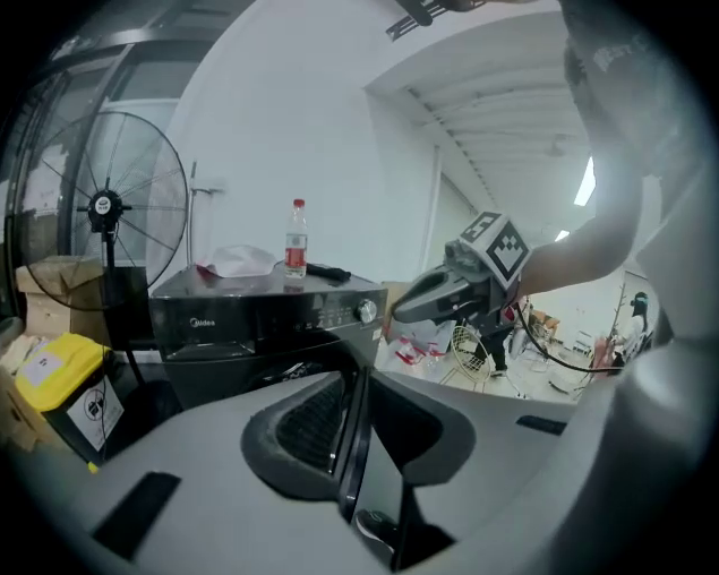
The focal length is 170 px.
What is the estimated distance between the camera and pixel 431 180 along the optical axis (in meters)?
1.730

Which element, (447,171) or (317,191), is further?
(447,171)

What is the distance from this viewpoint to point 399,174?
1.398m

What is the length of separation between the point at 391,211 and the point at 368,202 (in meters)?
0.273

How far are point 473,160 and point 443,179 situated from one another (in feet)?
1.951

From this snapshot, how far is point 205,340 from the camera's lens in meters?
0.246

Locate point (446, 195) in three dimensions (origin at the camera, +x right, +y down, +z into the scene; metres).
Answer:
(1.278, -1.354, 2.182)

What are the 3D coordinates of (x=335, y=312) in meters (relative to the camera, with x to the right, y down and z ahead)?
(-0.057, 0.062, 0.407)

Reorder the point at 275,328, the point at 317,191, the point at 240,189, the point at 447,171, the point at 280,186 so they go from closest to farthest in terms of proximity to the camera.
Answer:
the point at 275,328, the point at 240,189, the point at 280,186, the point at 317,191, the point at 447,171

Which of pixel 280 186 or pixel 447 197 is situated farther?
pixel 447 197

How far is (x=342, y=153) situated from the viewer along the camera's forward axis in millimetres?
1029

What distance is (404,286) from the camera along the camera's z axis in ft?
5.995

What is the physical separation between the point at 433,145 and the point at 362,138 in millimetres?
1123

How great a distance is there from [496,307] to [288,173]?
1.156 m

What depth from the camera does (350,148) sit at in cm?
105.1

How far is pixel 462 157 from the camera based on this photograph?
6.085 ft

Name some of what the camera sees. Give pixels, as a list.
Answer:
- black pedestal fan [103, 208]

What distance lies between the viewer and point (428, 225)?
6.040 feet
